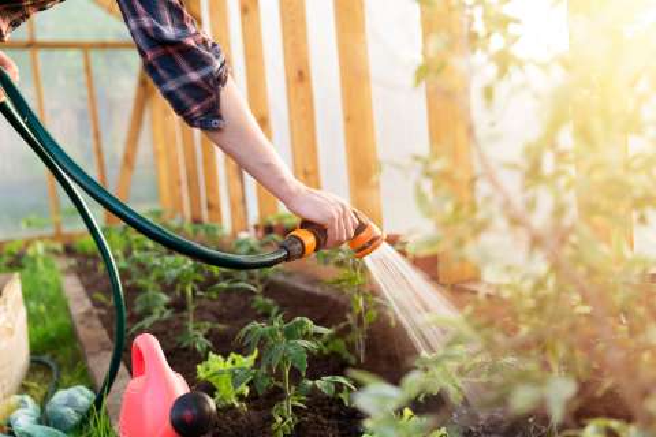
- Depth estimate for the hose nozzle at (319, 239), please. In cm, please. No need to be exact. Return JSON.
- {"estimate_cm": 178}
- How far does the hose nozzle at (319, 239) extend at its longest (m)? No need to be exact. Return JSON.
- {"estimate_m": 0.18}
